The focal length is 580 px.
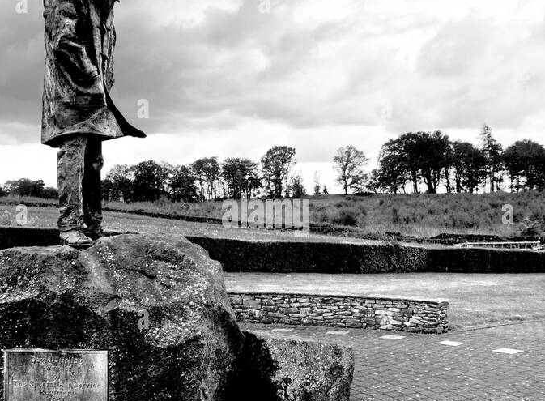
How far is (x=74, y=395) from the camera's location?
15.8 ft

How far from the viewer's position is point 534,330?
13066 millimetres

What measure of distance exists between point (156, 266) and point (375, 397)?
12.1 ft

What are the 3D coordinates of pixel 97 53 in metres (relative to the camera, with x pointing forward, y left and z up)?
(6.24, 1.86, 1.54)

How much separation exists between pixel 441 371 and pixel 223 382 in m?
4.81

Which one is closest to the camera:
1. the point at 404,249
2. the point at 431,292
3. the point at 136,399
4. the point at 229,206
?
the point at 136,399

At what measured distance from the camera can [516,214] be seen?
6742 cm

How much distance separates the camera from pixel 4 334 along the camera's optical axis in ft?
16.2

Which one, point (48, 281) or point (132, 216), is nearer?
point (48, 281)

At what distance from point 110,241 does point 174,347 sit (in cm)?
141

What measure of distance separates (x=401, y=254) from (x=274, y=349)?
75.3 feet

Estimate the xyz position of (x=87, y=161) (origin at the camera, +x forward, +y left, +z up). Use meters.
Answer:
(6.22, 1.99, 0.41)

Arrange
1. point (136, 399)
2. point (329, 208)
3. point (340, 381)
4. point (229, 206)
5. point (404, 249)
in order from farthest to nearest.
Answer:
point (329, 208)
point (229, 206)
point (404, 249)
point (340, 381)
point (136, 399)

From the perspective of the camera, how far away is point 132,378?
4.79m

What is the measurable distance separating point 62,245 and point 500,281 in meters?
23.3

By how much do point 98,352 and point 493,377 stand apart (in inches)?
249

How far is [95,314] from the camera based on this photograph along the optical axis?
4.92 metres

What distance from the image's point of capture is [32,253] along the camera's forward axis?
5340 mm

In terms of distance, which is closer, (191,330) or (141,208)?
(191,330)

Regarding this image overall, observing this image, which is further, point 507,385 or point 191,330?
point 507,385

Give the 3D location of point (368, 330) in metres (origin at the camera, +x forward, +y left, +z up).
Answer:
(12.81, -2.15, -2.96)

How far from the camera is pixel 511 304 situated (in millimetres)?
17341

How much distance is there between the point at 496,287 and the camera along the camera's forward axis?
22.4 m
